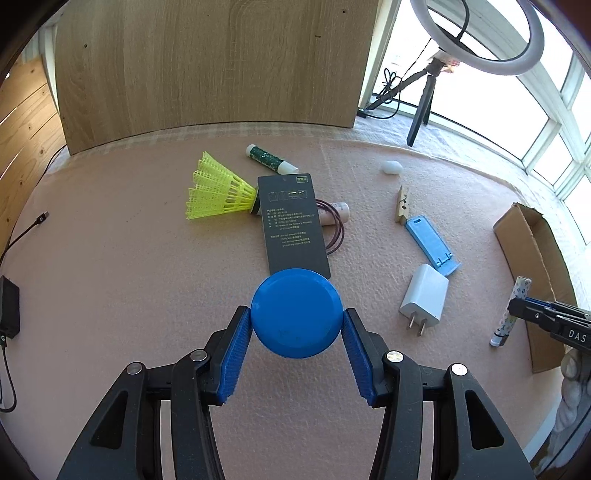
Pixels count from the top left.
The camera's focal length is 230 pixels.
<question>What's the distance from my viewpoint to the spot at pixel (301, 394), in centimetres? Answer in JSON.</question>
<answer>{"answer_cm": 13.9}</answer>
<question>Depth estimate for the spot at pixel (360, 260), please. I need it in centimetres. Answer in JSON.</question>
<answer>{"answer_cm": 20.3}</answer>
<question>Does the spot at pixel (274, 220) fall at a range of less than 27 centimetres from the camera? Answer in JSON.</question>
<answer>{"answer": true}</answer>
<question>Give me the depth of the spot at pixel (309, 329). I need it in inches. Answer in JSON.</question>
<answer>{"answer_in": 4.3}</answer>
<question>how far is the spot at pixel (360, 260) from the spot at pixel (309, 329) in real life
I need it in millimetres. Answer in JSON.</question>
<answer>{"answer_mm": 113}</answer>
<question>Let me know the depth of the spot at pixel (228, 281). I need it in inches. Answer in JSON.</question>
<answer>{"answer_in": 6.9}</answer>
